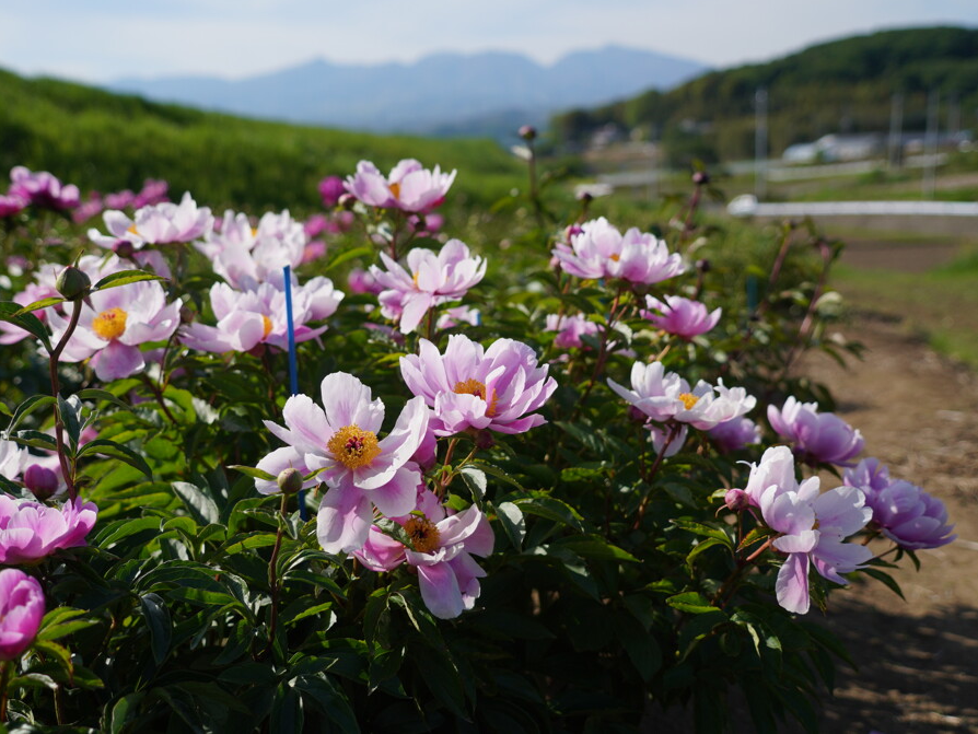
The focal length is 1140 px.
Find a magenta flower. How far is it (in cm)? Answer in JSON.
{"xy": [349, 457], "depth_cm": 77.3}
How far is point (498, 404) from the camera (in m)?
0.802
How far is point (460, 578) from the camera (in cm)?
82.5
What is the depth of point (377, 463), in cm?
77.2
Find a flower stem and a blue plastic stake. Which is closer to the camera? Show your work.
Flower stem: pixel (57, 395), depth: about 82.5 cm
Blue plastic stake: pixel (292, 359), depth: about 93.4 cm
Comparison: 82.5 < 93.4
Closer: flower stem
